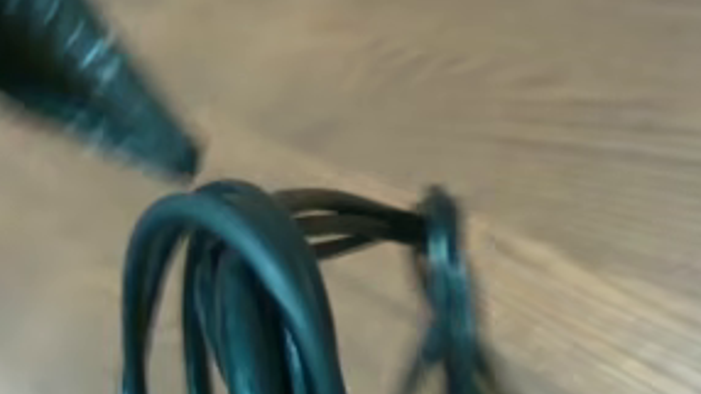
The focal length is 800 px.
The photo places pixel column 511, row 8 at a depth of 63.1 centimetres.
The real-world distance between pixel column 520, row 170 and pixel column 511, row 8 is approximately 16.7 centimetres.
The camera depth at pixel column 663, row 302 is 42.6 centimetres.
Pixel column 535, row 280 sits 47.1 centimetres from the camera.
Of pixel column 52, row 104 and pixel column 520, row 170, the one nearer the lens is pixel column 52, row 104.
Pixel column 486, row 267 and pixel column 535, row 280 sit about 3.3 centimetres from each other.
